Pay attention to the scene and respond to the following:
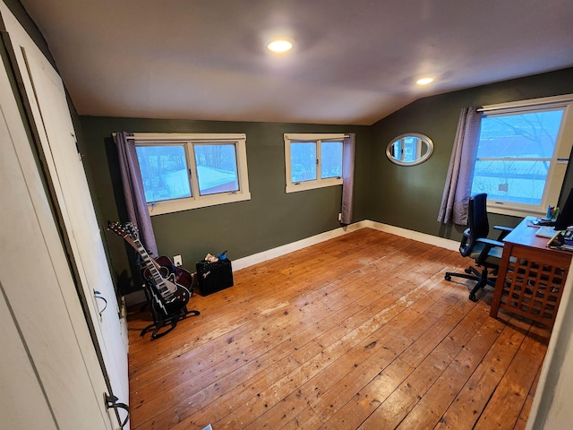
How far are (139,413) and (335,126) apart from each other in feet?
12.9

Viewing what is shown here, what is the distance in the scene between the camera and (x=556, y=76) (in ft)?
8.15

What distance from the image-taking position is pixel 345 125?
3.99 m

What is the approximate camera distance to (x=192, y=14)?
4.12 ft

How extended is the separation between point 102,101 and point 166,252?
1.56 m

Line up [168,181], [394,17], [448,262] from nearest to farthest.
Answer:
[394,17] < [168,181] < [448,262]

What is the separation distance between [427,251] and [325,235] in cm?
156

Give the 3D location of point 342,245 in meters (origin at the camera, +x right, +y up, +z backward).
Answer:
(0.92, -0.50, -4.00)

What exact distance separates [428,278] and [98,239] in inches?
129

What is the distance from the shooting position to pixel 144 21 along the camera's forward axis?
1.27 metres

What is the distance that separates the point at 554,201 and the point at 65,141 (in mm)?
4293

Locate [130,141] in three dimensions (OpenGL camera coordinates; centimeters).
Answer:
(-149, 70, -231)

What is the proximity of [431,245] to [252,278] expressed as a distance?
2825 mm

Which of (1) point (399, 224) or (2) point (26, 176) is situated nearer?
(2) point (26, 176)

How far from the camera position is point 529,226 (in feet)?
7.95

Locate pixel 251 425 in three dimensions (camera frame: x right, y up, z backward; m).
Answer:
(-0.21, -1.24, -1.43)

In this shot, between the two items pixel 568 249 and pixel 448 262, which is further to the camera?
pixel 448 262

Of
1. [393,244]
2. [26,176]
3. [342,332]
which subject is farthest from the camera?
[393,244]

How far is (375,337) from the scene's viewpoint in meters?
2.04

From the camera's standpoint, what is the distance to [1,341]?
36 cm

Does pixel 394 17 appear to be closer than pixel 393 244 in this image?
Yes

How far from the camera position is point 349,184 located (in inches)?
161

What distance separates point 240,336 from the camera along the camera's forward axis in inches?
83.4
